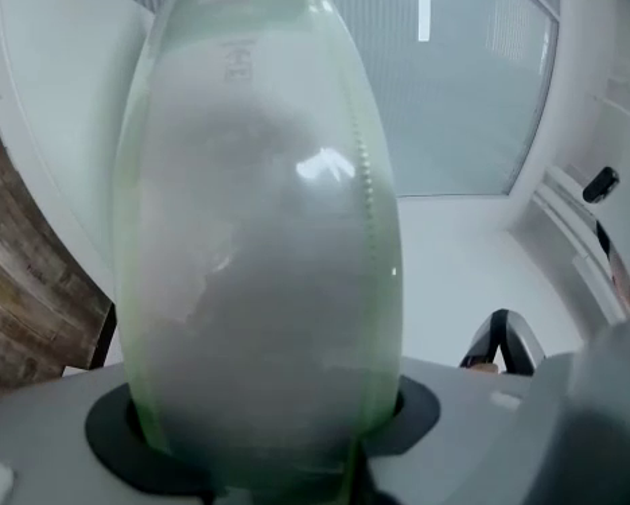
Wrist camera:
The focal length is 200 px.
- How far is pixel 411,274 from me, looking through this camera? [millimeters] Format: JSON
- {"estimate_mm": 1009}
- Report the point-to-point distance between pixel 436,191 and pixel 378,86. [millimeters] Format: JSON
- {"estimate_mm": 606}
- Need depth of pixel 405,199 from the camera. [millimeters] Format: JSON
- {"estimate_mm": 953}
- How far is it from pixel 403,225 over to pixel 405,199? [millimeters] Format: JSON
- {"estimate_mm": 164}
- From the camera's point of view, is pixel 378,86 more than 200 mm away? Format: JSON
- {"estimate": true}
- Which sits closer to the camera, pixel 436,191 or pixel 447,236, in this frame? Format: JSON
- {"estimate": "pixel 436,191"}
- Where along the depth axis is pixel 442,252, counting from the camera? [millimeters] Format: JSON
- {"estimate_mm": 1109}
